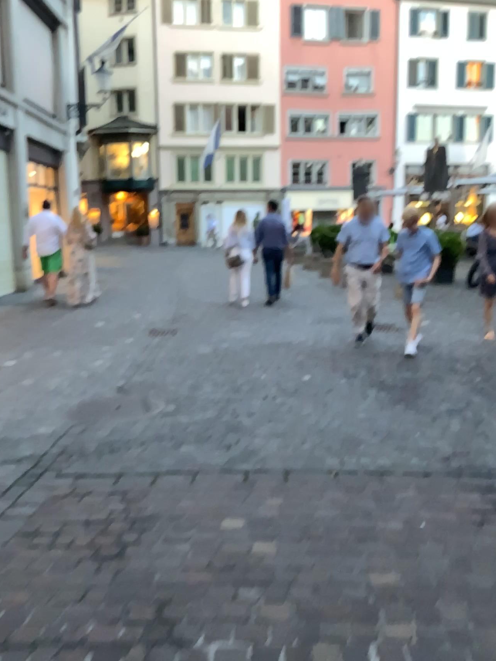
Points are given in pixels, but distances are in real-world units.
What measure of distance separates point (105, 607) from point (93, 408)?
2465 mm

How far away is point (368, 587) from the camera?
7.19 feet

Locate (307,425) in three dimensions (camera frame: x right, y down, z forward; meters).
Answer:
(0.38, 0.61, 3.95)

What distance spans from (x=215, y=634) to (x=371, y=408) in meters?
2.51

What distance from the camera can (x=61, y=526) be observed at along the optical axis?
2747mm

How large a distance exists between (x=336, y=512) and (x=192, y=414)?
5.62 feet

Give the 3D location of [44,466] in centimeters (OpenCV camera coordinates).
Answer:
(-113, 76, 347)

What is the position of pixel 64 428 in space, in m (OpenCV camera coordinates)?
(-1.20, 0.65, 4.09)

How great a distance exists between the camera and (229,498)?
9.66ft

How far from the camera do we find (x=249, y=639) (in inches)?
76.5

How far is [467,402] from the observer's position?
435 cm

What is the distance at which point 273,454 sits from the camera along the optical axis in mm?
3488

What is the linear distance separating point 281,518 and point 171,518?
19.1 inches

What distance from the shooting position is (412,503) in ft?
9.35

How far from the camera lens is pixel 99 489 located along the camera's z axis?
3.12m

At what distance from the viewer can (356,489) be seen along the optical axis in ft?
9.88

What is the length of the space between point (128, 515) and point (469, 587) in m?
1.46
